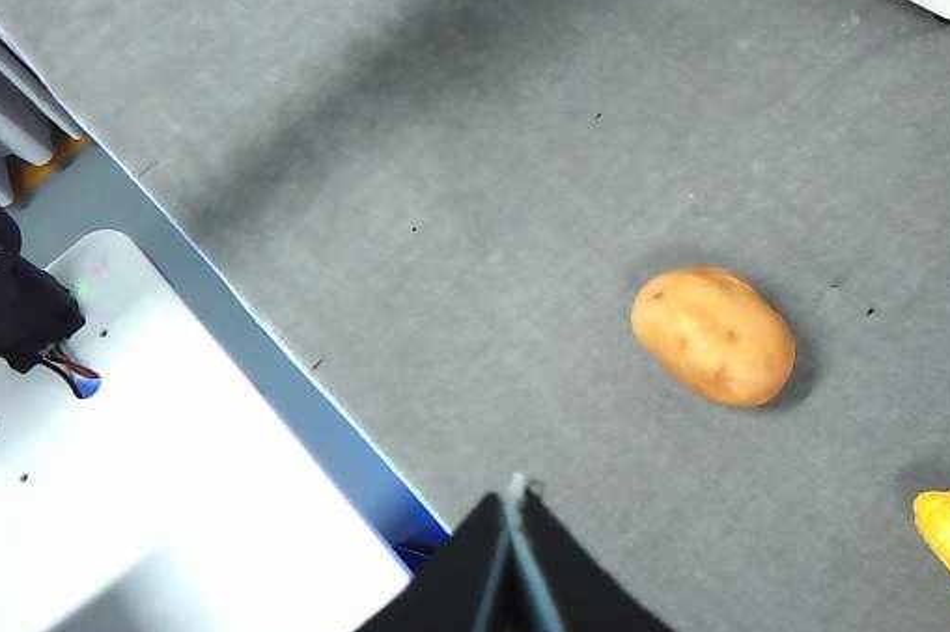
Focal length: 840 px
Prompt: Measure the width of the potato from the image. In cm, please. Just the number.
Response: 6.0

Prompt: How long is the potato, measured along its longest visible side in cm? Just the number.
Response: 8.7

